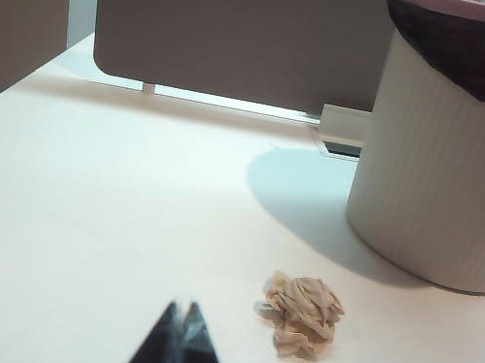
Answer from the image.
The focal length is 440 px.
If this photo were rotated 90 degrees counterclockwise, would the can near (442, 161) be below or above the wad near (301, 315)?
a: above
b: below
a
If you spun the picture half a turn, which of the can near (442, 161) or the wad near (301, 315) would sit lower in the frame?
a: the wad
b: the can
b
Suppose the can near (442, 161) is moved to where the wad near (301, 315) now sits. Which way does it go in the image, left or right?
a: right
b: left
b
